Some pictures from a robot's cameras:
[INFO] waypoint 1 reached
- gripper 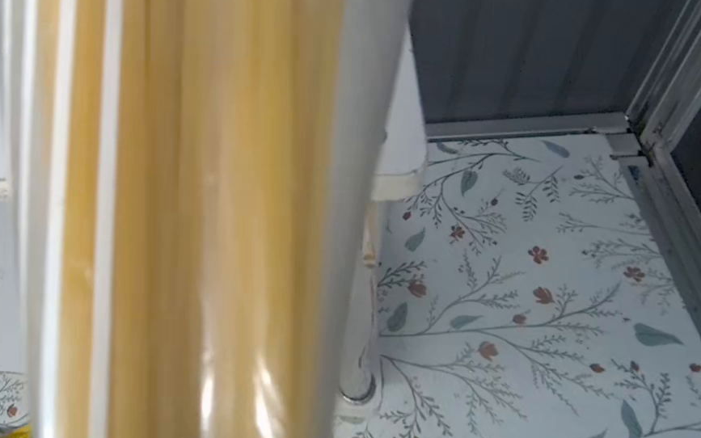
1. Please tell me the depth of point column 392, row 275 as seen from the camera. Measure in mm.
Roughly 587 mm.
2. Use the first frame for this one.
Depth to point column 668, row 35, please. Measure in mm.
Roughly 639 mm.
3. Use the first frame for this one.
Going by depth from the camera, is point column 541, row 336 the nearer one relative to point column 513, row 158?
Yep.
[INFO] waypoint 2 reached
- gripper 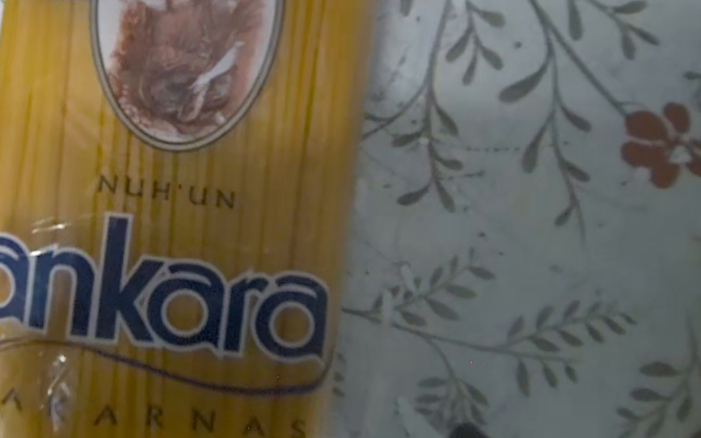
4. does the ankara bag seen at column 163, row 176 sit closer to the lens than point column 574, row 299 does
Yep.
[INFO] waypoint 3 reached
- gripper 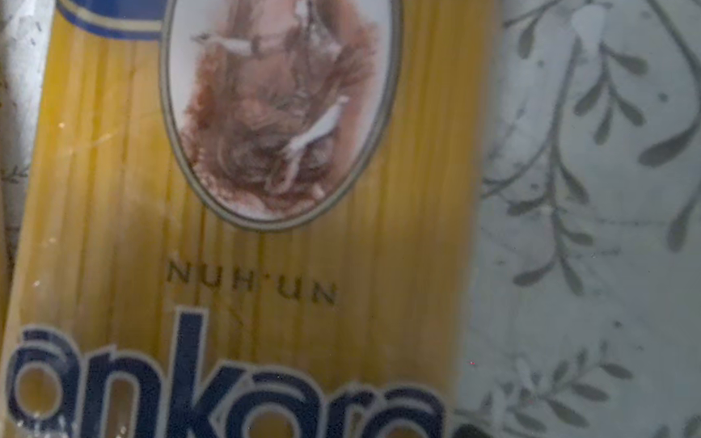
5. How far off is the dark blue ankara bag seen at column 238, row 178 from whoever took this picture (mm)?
Roughly 88 mm.
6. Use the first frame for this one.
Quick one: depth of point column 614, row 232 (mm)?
Roughly 619 mm.
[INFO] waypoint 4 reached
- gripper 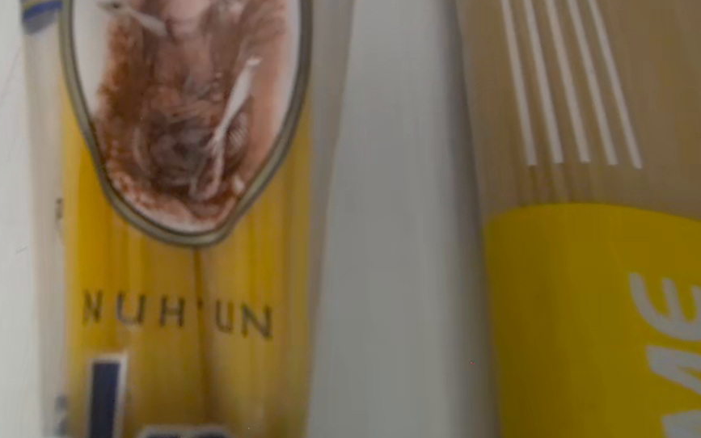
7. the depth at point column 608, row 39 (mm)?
Roughly 176 mm.
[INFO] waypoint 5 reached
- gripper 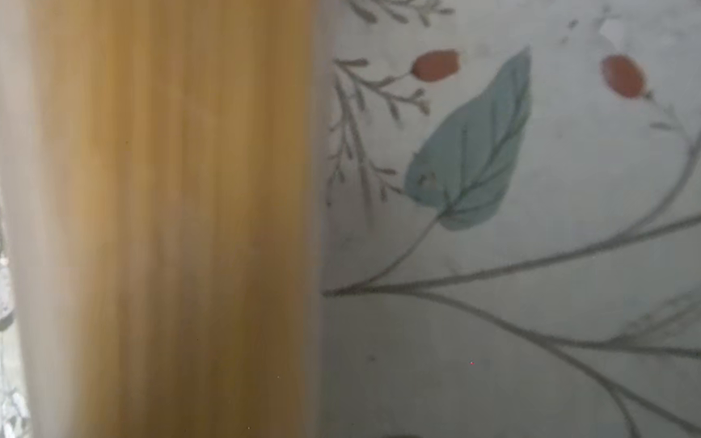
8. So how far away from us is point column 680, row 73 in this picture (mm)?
Roughly 114 mm.
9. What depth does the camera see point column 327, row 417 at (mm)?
Roughly 117 mm.
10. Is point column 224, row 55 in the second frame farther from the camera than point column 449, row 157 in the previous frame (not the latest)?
Nope.
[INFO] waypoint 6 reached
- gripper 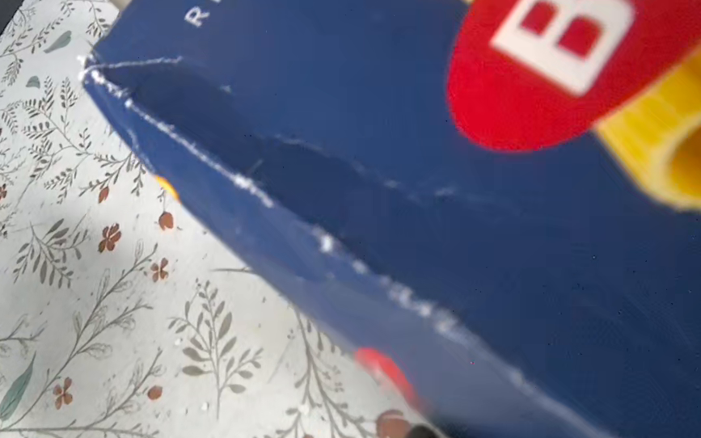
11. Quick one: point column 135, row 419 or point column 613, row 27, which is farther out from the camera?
Point column 135, row 419.
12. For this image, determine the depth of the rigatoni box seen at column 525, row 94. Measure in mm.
Roughly 87 mm.
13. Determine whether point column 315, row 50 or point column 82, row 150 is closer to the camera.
Point column 315, row 50.
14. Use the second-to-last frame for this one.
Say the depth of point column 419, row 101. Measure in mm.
Roughly 112 mm.
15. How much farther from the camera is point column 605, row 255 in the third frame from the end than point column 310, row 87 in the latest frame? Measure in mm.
45 mm.
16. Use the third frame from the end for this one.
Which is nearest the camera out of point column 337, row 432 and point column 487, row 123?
Point column 337, row 432.
